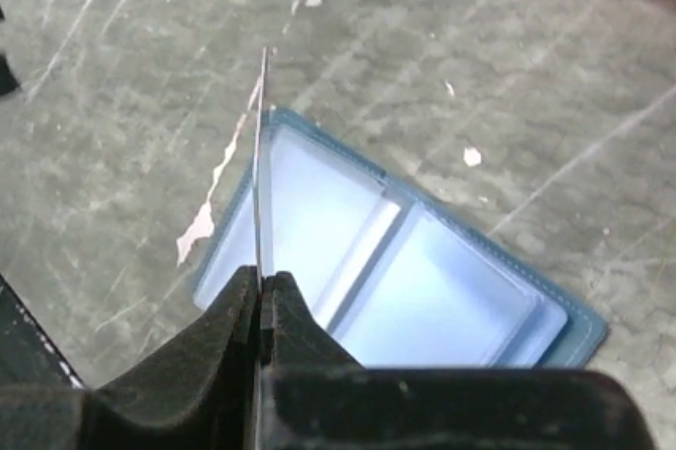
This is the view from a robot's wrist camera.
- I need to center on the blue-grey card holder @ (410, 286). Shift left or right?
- right
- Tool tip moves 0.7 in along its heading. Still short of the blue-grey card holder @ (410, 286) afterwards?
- yes
